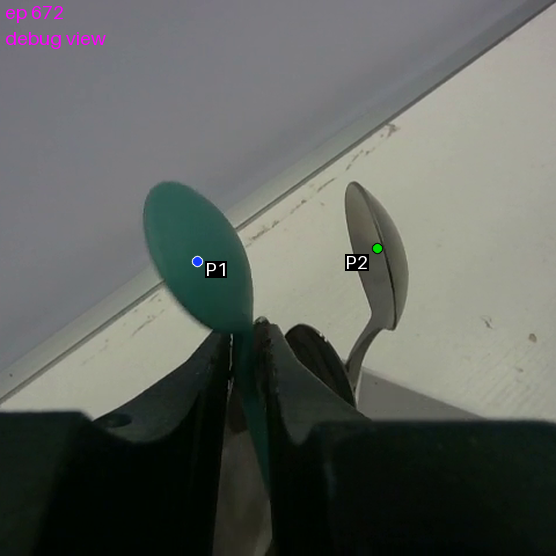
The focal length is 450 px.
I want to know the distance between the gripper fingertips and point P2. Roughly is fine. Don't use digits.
Two inches.
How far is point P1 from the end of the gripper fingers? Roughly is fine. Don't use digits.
Two inches.
